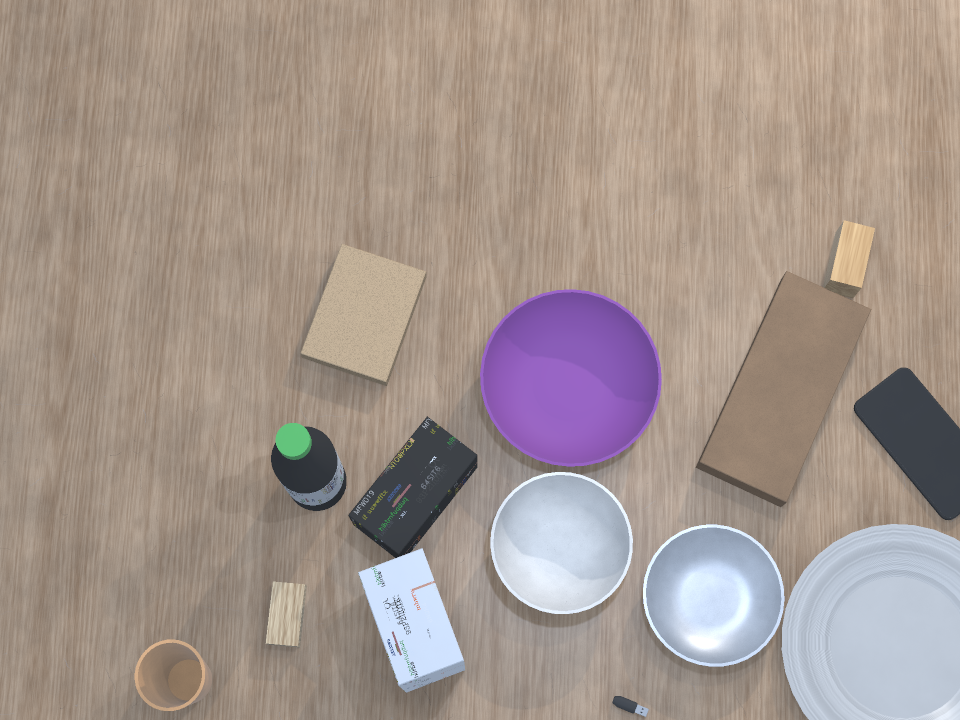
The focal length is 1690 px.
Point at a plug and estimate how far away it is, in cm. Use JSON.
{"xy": [629, 705], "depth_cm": 163.9}
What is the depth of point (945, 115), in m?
1.791
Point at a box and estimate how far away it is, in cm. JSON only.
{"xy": [363, 314], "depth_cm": 171.8}
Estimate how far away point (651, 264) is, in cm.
175.2
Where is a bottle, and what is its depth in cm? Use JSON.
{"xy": [308, 467], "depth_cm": 152.7}
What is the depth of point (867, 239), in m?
1.717
